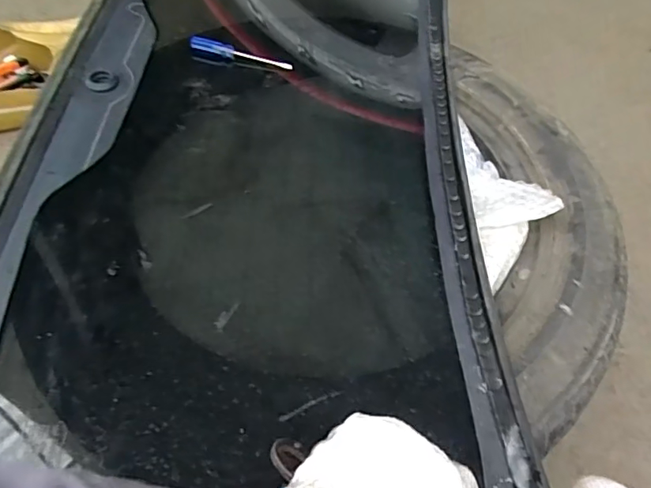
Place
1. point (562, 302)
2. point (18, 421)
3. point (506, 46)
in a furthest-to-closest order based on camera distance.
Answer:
point (506, 46), point (562, 302), point (18, 421)

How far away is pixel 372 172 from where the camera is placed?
535 millimetres

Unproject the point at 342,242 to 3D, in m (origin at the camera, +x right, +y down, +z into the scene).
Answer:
(0.016, -0.002, 0.476)

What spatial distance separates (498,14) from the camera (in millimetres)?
1069

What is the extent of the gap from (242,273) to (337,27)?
0.391 metres

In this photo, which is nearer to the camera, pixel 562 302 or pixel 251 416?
pixel 251 416

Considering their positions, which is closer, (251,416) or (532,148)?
(251,416)

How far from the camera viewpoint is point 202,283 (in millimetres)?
443

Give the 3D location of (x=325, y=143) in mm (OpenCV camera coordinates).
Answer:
(0, -110, 560)

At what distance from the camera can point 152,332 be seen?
41.0 cm

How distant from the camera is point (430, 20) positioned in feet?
2.176

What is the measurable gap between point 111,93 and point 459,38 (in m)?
0.728

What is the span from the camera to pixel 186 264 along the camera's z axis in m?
0.454

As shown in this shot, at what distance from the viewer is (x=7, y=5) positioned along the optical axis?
1.028m

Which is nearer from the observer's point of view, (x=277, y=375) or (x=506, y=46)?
(x=277, y=375)

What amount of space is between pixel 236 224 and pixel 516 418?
0.291 m

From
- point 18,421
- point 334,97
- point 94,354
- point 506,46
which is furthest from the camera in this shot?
point 506,46

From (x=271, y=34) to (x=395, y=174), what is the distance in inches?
10.60

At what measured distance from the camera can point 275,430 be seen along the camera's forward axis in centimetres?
36.5

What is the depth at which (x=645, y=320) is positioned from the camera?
0.681 metres

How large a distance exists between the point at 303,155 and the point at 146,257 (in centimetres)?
19.9

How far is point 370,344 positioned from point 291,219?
14.6cm

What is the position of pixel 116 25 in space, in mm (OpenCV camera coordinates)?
(-257, -269, 629)
